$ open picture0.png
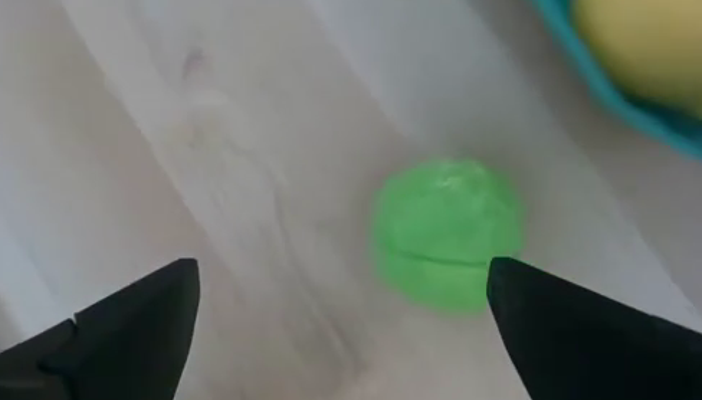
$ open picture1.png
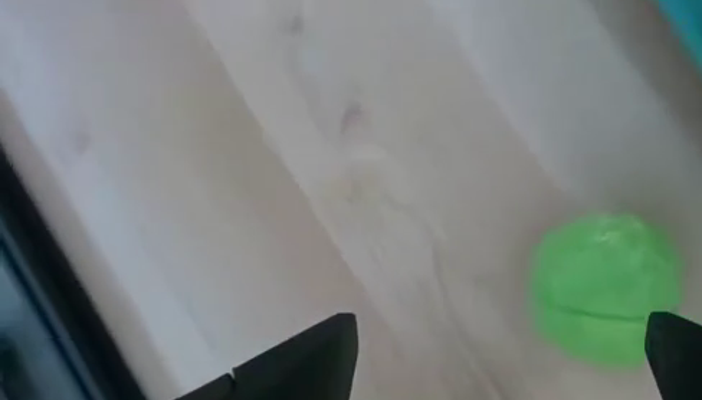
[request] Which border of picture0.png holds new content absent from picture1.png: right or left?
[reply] right
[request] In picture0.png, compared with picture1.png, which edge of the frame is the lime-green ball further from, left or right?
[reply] right
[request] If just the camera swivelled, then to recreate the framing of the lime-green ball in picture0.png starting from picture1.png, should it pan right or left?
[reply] right
